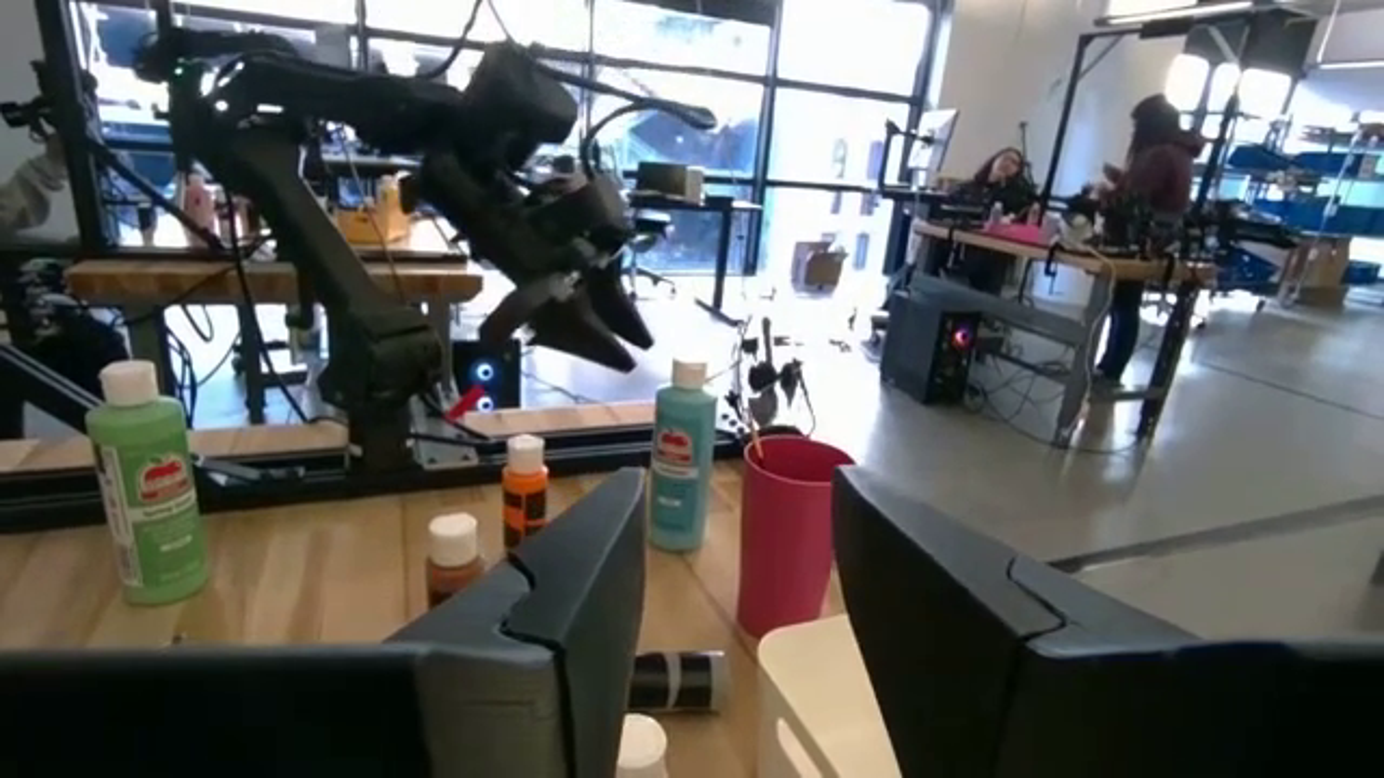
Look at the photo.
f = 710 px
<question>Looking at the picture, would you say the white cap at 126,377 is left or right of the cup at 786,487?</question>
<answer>left</answer>
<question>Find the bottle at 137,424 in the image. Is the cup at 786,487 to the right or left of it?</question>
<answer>right</answer>
